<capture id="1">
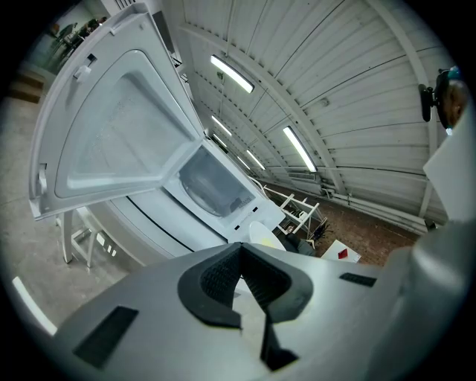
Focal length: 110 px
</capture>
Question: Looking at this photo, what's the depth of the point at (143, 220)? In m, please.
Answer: 0.21 metres.

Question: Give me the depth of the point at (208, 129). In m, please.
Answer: 3.78 metres.

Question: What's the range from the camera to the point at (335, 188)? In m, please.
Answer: 2.29 metres.

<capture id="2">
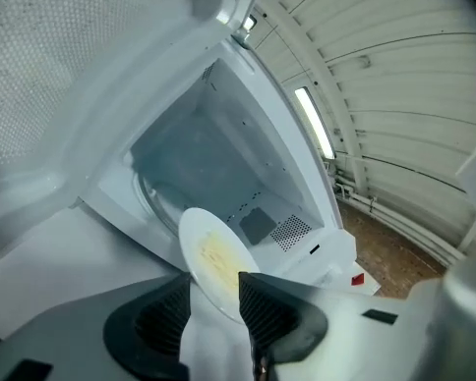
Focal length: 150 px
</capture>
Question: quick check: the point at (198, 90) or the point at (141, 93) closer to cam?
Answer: The point at (141, 93).

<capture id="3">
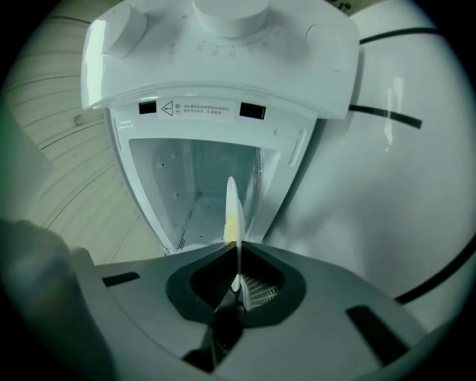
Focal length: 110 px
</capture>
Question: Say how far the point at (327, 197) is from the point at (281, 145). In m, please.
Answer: 0.07 metres.

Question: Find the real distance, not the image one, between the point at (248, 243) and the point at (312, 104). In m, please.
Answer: 0.13 metres.

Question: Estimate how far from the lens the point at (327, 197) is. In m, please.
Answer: 0.10 metres.

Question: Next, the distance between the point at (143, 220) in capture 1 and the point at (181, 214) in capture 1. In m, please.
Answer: 0.15 metres.

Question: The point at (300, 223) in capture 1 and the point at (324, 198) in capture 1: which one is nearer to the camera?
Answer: The point at (300, 223) in capture 1.

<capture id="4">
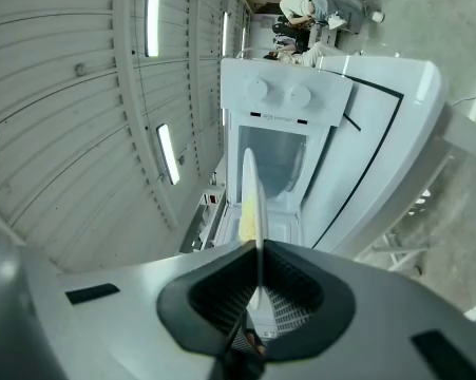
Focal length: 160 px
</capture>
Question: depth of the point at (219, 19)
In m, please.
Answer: 2.74 metres.

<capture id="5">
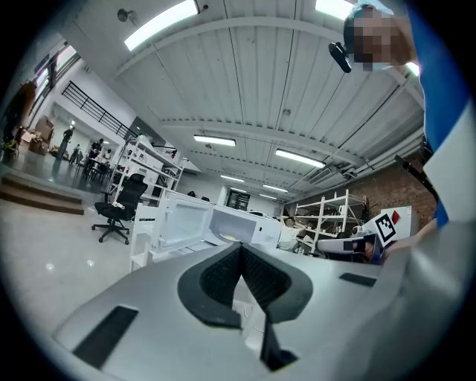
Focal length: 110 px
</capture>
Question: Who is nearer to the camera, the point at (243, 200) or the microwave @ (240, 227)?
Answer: The microwave @ (240, 227).

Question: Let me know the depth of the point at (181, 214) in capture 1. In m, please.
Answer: 0.35 metres.

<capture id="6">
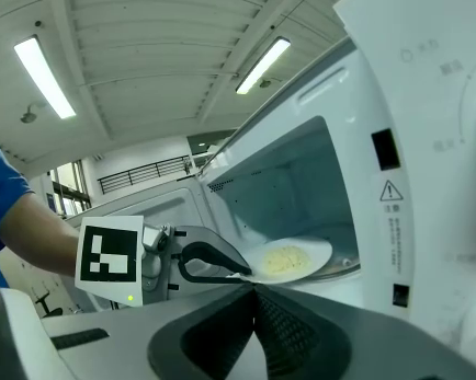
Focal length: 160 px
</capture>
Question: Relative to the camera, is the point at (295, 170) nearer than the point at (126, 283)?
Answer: Nope.

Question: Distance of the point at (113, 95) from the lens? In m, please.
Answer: 1.91 metres.

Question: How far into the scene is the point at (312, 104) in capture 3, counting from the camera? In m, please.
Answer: 0.07 metres.

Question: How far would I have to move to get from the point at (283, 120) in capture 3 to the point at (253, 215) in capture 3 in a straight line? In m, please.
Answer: 0.14 metres.

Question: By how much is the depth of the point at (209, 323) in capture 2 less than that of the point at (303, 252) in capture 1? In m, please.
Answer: 1.52 metres.

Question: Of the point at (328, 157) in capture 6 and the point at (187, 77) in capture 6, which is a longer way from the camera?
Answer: The point at (187, 77) in capture 6.

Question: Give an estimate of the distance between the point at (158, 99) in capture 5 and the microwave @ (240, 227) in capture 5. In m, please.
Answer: 3.20 metres.

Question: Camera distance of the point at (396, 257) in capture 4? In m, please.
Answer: 0.61 metres.

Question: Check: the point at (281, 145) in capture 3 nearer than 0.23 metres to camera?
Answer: Yep.

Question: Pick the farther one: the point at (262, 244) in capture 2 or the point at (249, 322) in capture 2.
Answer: The point at (262, 244) in capture 2.

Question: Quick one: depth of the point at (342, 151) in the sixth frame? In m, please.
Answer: 0.09 metres.

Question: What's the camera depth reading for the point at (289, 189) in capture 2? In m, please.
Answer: 0.30 metres.

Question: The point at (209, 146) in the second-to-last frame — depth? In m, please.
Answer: 3.06 metres.

